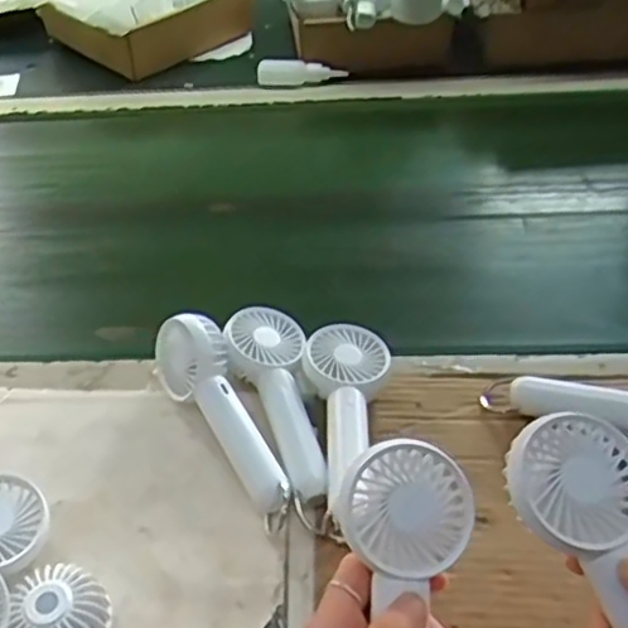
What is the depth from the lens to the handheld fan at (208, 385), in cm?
51.0
